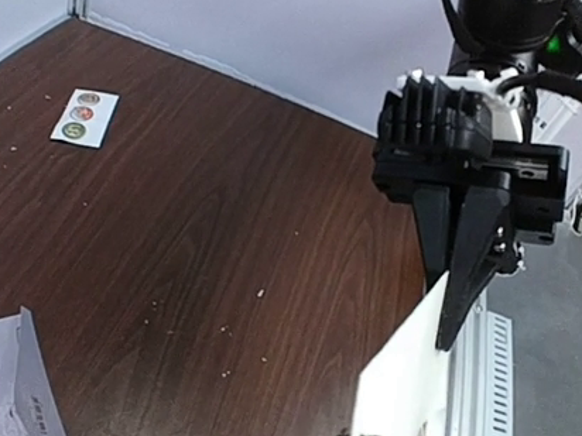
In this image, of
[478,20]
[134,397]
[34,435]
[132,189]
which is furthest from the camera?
[132,189]

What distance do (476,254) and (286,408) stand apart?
0.282 m

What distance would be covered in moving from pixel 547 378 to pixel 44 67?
832mm

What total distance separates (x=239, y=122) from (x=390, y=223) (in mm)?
262

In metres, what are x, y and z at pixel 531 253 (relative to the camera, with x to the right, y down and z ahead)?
(0.370, 0.056, 0.668)

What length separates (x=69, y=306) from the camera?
42.4cm

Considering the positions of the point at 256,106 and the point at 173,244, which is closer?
the point at 173,244

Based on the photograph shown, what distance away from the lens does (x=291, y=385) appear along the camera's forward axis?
0.436 meters

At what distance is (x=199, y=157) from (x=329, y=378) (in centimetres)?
32.5

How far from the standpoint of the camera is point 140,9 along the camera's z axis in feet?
2.568

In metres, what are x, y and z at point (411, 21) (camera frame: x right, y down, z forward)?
(0.177, -0.298, 0.660)

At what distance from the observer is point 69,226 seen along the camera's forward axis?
1.587 ft

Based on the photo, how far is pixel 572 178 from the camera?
74.8cm

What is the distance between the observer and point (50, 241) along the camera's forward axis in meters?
0.463

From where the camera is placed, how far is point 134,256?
1.589ft

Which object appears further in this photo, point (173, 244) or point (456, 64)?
point (173, 244)

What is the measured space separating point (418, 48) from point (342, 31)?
4.83 inches

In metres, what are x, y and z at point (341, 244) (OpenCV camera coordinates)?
(0.061, 0.033, 0.577)

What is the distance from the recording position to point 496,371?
0.501m

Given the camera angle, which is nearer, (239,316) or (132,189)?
(239,316)

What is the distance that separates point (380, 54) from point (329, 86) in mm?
106

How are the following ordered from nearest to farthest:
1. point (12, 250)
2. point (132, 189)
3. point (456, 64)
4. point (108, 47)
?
point (456, 64)
point (12, 250)
point (132, 189)
point (108, 47)

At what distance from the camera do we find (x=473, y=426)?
44.5cm
